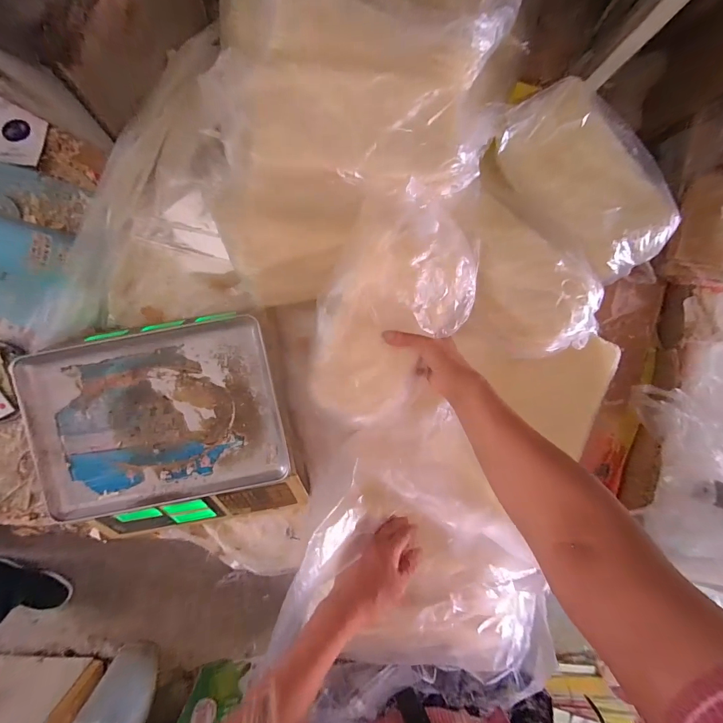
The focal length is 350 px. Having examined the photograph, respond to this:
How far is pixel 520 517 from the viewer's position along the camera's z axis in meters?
0.32

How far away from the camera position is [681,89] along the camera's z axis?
0.54 m

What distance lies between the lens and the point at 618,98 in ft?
2.02

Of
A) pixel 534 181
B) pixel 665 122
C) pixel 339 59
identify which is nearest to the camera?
pixel 339 59

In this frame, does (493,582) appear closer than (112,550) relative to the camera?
Yes

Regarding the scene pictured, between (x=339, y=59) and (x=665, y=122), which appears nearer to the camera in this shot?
(x=339, y=59)

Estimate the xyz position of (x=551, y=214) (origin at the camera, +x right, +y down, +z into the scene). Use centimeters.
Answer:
(27.3, -21.1, 50.2)

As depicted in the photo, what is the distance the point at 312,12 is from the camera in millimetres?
419

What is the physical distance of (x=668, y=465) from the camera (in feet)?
1.71

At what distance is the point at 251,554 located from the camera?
600 millimetres

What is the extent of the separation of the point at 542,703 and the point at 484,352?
47.8 centimetres

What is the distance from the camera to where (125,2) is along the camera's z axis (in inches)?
16.88

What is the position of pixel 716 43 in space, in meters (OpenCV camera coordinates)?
(0.496, -0.445, 0.489)

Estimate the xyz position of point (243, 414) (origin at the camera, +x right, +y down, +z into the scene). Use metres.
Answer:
(-0.165, 0.074, 0.487)

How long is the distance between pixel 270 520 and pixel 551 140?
0.72 metres

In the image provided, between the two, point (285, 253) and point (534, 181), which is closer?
point (285, 253)

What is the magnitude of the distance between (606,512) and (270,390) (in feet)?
1.27

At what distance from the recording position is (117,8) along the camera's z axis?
424mm

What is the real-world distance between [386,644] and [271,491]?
0.26 meters

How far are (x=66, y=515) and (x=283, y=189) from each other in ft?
1.73

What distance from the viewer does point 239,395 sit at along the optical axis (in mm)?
486

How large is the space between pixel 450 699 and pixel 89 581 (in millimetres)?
1182

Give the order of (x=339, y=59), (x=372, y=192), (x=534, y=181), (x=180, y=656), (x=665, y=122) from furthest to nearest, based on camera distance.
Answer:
1. (x=180, y=656)
2. (x=665, y=122)
3. (x=534, y=181)
4. (x=339, y=59)
5. (x=372, y=192)
